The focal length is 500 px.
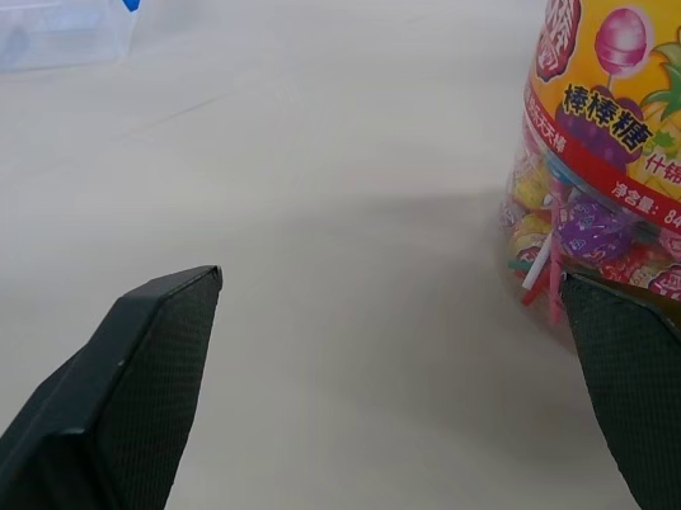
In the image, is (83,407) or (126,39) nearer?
(83,407)

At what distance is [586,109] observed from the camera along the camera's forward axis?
120 millimetres

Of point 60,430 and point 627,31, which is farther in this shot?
point 627,31

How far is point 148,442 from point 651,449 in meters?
0.071

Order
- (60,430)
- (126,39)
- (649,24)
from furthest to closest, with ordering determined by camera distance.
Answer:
(126,39) > (649,24) > (60,430)

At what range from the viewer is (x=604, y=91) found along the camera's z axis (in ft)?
0.373

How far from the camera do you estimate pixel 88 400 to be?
0.194 feet

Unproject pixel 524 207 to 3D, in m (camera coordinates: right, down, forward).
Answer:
(0.064, -0.017, 0.172)

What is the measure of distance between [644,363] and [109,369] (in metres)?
0.074

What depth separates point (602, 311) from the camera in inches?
3.33

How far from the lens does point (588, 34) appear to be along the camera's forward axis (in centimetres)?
11.2

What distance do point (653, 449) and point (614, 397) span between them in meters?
0.011

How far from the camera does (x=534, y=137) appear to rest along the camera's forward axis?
148 millimetres

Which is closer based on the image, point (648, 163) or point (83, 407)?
point (83, 407)

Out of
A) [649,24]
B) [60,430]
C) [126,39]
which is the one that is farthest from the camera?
[126,39]

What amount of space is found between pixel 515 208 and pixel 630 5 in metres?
0.087

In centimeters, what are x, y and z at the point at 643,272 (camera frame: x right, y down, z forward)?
(8.5, 0.5, 13.6)

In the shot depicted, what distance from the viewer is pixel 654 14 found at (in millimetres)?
97

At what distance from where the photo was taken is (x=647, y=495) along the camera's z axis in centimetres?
6.9

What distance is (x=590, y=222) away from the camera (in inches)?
5.45

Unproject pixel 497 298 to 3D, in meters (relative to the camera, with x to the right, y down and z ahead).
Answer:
(0.058, 0.016, 0.183)

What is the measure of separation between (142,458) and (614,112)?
0.118 meters
